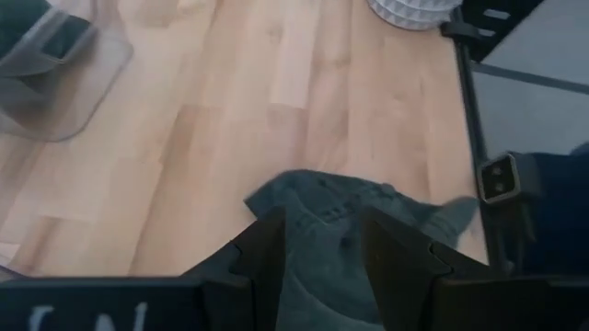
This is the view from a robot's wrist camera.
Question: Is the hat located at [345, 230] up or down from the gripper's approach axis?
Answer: Down

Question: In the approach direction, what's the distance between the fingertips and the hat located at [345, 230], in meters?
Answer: Roughly 0.120 meters

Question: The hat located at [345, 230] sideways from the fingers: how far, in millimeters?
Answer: 30 millimeters right

